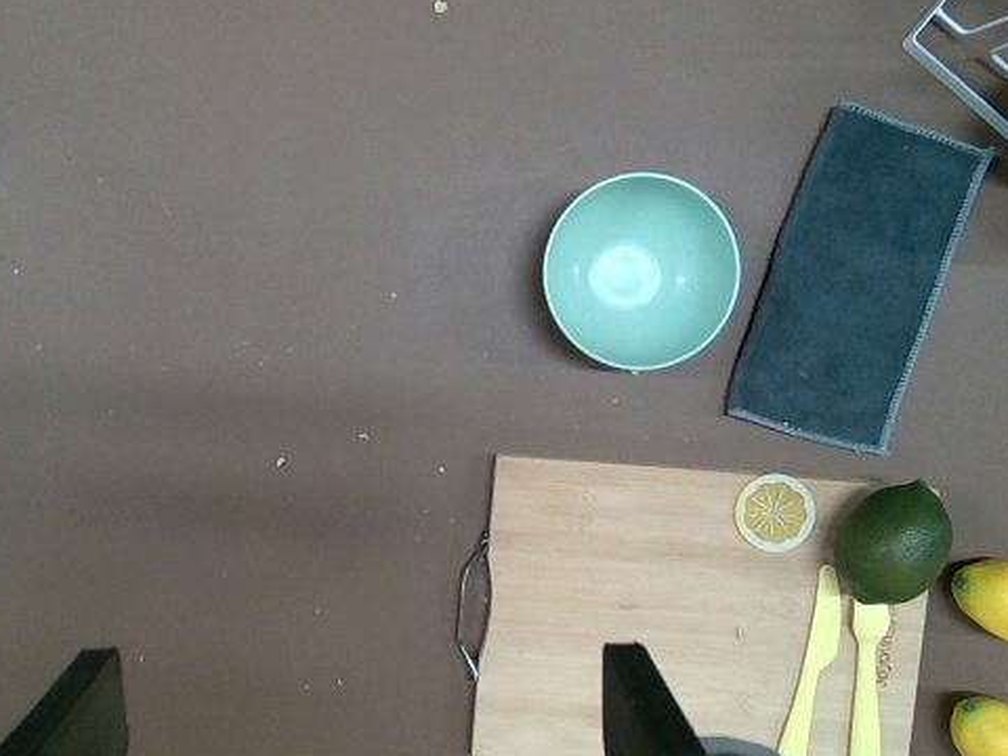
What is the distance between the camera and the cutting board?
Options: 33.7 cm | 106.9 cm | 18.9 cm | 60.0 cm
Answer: 60.0 cm
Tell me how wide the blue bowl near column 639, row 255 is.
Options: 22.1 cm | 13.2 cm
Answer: 13.2 cm
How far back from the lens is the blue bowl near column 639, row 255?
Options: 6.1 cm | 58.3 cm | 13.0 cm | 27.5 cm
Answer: 58.3 cm
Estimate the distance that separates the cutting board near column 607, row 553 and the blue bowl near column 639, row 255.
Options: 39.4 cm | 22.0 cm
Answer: 22.0 cm
